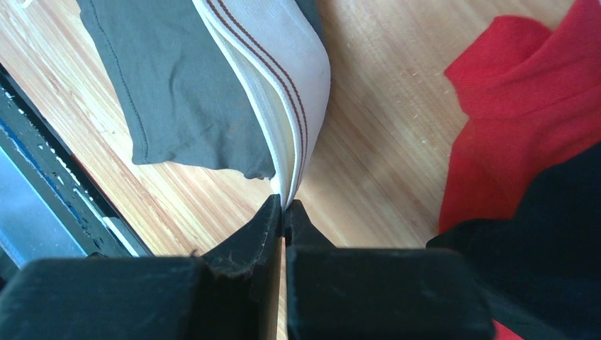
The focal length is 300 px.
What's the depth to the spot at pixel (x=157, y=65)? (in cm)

~19.6 centimeters

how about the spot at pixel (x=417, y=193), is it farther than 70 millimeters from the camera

yes

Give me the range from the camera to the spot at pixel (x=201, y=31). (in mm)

~168 millimeters

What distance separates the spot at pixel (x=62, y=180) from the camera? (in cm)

~36.0 centimeters

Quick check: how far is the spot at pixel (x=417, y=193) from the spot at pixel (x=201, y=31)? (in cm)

~14.2 centimeters

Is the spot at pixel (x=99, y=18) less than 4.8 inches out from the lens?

no

